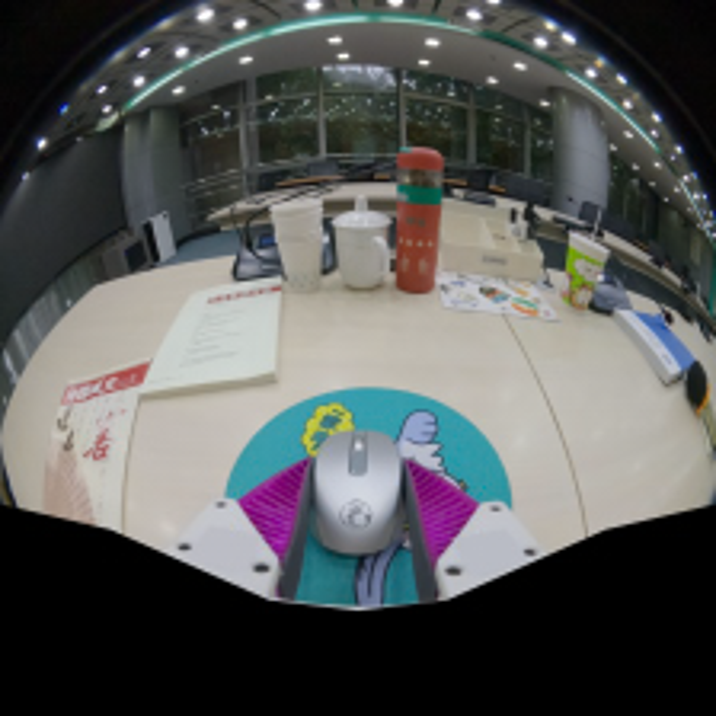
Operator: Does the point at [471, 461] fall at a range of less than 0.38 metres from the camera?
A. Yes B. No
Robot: A
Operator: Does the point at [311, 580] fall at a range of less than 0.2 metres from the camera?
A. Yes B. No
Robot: A
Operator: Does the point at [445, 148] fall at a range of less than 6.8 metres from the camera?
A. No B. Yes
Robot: B
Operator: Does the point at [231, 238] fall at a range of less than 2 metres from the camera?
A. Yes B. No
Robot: B
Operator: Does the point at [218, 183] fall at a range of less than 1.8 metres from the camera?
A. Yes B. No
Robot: B
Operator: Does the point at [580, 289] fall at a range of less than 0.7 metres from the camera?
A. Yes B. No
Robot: A
